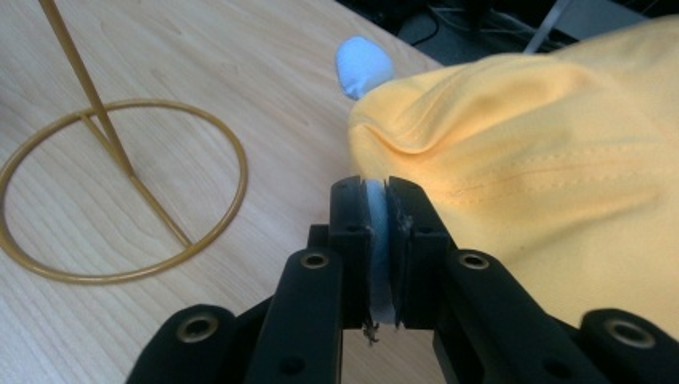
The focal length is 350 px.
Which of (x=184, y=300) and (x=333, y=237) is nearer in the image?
(x=333, y=237)

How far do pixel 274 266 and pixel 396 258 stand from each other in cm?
16.0

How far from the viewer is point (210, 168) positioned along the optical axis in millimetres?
266

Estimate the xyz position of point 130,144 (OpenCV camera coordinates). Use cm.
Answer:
(-16.1, -3.6, 26.7)

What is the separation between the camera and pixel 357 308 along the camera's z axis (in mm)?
81

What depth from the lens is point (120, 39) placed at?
338 mm

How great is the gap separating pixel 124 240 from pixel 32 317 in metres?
0.06

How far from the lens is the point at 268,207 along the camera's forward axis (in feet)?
0.84

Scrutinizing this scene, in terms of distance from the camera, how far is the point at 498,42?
5.547 ft

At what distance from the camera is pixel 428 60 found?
404 mm

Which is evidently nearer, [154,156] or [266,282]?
[266,282]

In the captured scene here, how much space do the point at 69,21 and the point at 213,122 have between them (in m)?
0.20

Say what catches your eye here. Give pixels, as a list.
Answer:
- cap [553,151]

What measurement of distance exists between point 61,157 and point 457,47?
1.69m

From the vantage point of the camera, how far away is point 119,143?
0.733 ft

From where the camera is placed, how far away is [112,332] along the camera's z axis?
0.19 m

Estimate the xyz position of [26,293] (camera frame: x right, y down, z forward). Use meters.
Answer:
(-0.178, 0.058, 0.197)

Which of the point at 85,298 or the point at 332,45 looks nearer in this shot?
the point at 85,298
